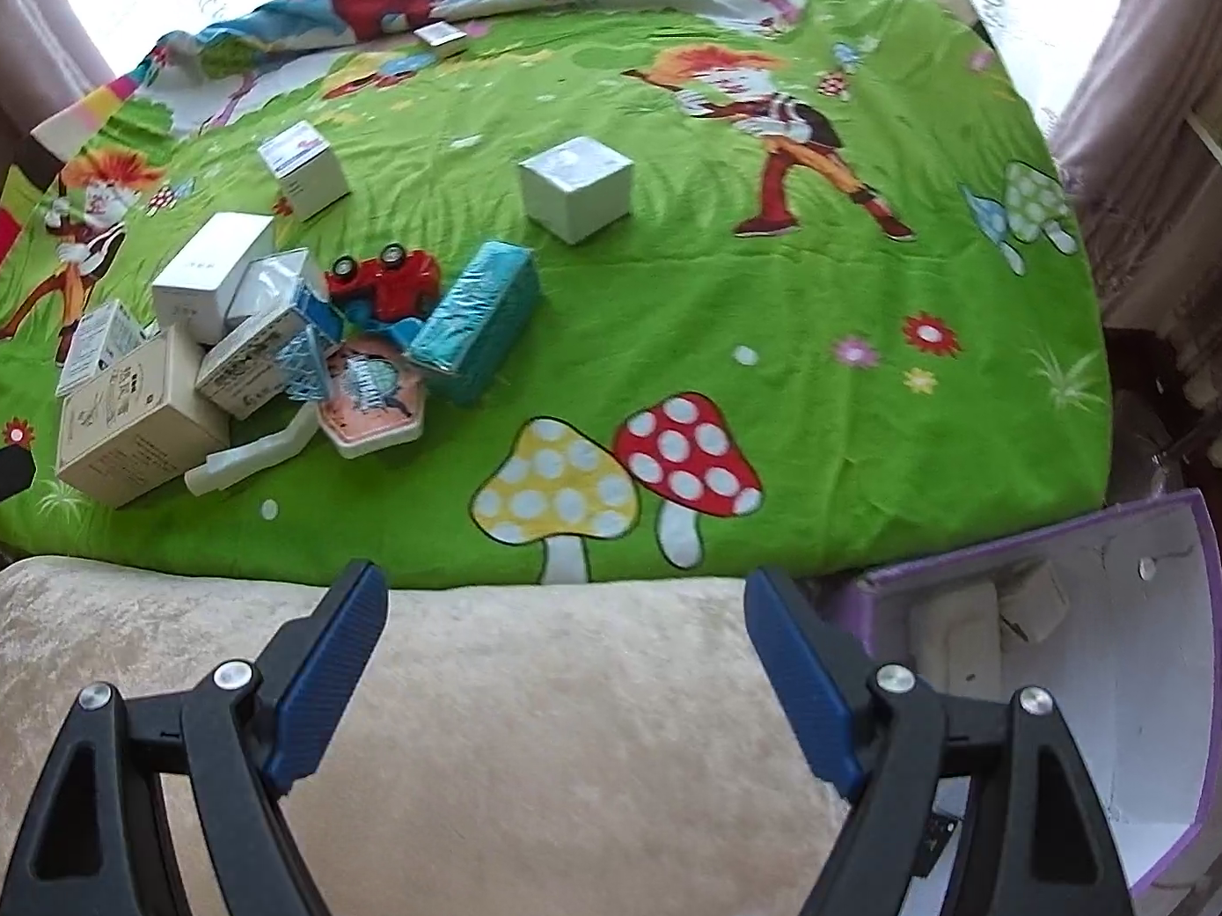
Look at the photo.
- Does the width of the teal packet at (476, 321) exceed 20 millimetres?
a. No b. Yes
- b
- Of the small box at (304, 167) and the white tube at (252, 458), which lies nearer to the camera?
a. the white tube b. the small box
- a
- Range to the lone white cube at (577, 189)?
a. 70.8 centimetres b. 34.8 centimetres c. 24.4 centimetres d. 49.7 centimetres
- c
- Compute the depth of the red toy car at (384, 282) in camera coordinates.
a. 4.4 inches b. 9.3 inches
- b
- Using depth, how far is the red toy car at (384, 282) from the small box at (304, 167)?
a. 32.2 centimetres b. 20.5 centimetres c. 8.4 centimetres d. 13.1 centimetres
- d
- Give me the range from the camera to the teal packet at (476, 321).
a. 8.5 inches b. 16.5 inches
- a
